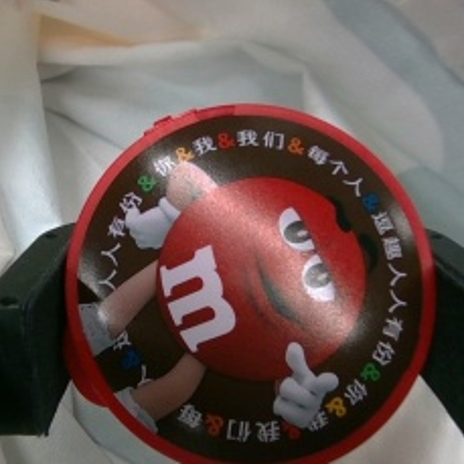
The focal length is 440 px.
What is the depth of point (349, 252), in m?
0.08
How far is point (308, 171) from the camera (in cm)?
7.9
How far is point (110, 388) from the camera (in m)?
0.08
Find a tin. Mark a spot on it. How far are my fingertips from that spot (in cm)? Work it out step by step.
Where the fingertips would meet: pixel (234, 246), depth ≈ 11.2 cm
Tin: pixel (248, 282), depth ≈ 7.9 cm
Forward = object depth - fingertip depth = 7.9 - 11.2 = -3.3 cm
Right of the fingertips ≈ 0.0 cm
Down from the fingertips ≈ 0.5 cm
Straight-line distance = sqrt(forward^2 + right^2 + down^2) = sqrt((-3.3)^2 + 0.0^2 + 0.5^2) = 3.3 cm
